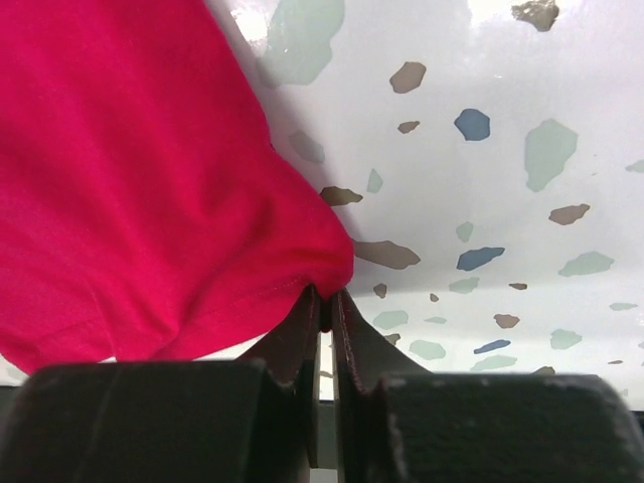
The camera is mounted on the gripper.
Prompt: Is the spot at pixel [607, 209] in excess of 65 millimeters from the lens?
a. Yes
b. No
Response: a

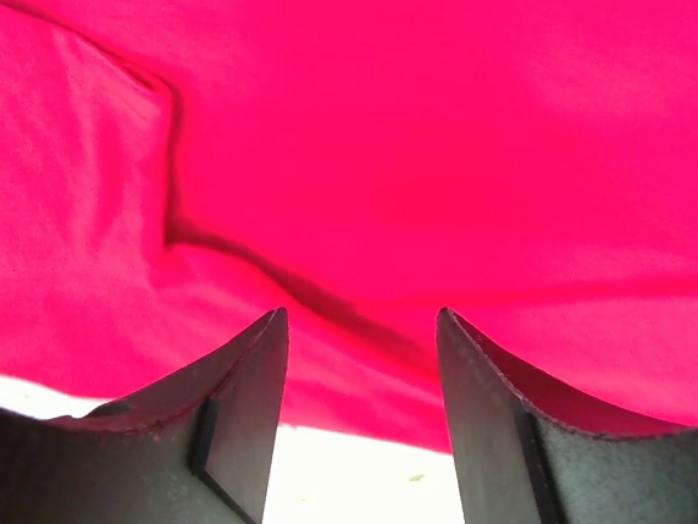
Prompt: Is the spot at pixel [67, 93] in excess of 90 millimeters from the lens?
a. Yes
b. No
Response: a

